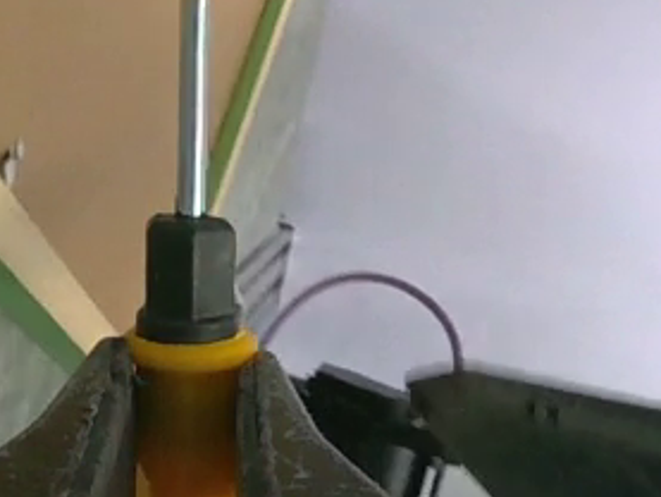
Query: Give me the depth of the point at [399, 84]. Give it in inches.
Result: ~31 in
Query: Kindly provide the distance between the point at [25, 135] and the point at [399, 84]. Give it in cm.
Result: ~56 cm
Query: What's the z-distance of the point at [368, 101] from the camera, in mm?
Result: ~804 mm
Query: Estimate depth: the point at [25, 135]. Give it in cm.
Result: ~26 cm
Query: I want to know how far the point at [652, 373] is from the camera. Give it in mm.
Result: ~814 mm
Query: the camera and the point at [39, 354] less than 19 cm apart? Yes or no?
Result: no
